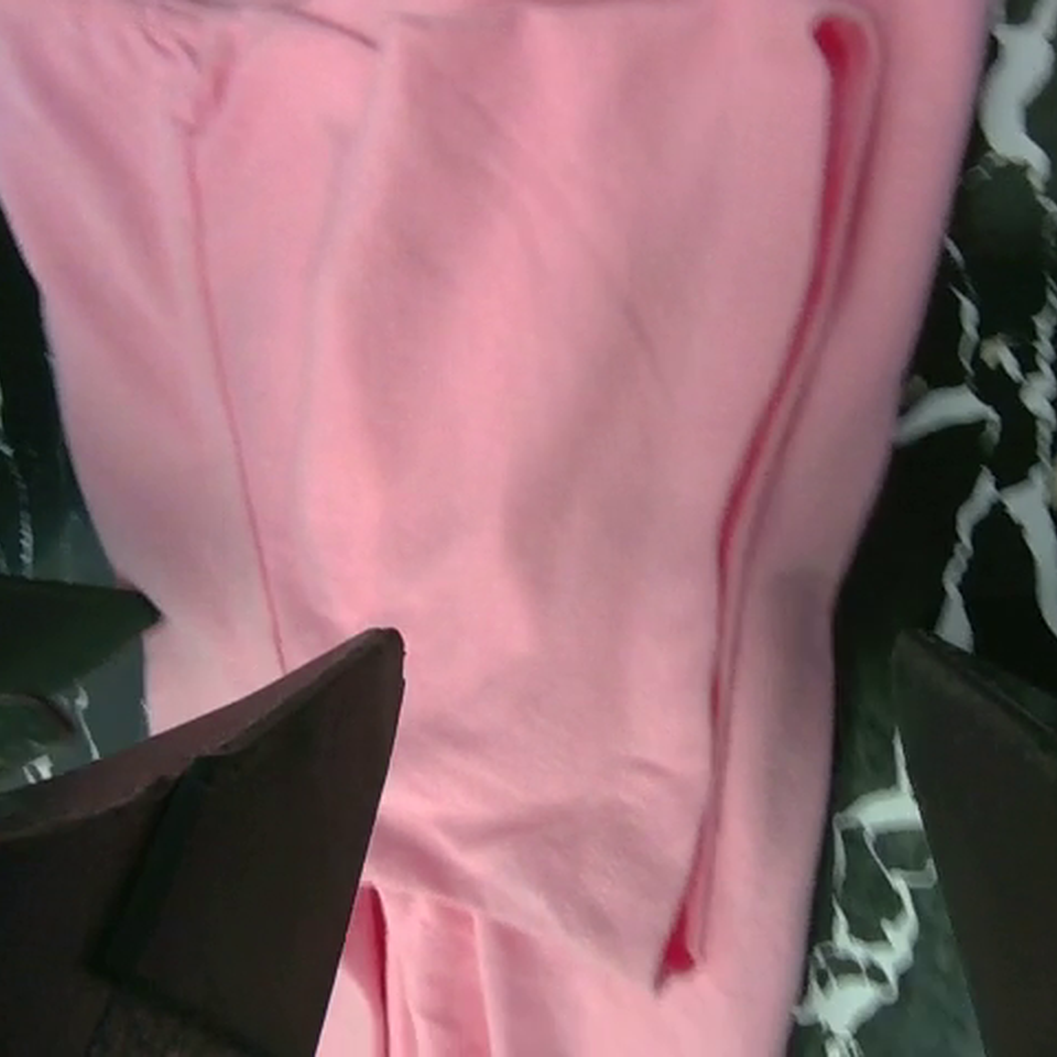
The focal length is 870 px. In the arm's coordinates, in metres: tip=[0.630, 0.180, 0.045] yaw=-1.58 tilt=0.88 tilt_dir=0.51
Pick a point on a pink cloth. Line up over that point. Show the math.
Pink cloth: pixel (481, 329)
Going straight down, the gripper lands at: (689, 630)
Error right in the picture ≈ -0.047 m
Error up in the picture ≈ 0.058 m
Picture right, in the arm's axes = (cos(yaw), sin(yaw)) = (cos(-1.58), sin(-1.58)) = (-0.009, -1.000)
Picture up, in the arm's axes = (-sin(yaw), cos(yaw)) = (1.000, -0.009)
Move = error right · picture right + error up · picture up = -0.047 · (-0.009, -1.000) + 0.058 · (1.000, -0.009) = (0.058, 0.046) m
New position = tip + move = (0.630, 0.180) + (0.058, 0.046) = (0.688, 0.226) m
Length of the move = √(0.058² + 0.046²) = 0.074 m
Lined up before the move (within 0.02 m)? 0.074 ≥ 0.02, so no
